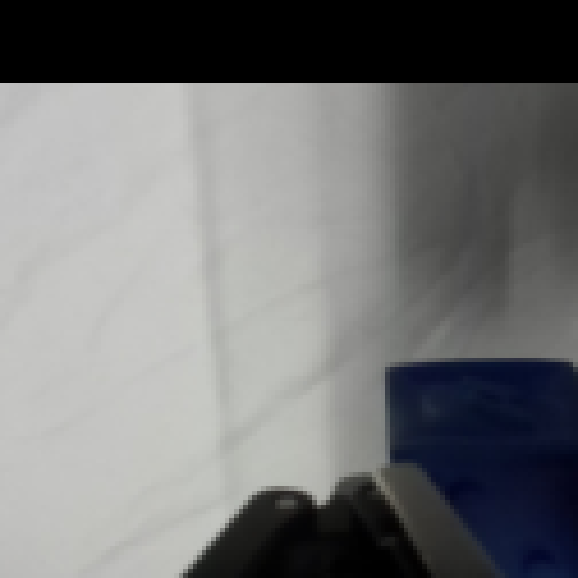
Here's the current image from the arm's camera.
the blue cube near (511, 474) distance to camera (m): 0.108
true distance point (534, 456) to the blue cube near (511, 474) (m): 0.006
viewer distance to point (360, 378) (m): 0.322
point (493, 162) ↔ point (506, 277) distance (m): 0.062
point (57, 401) distance from lens (m): 0.366
point-to-point distance point (511, 350)–point (57, 401) (m): 0.280
closer one (point (428, 254), point (534, 456)): point (534, 456)
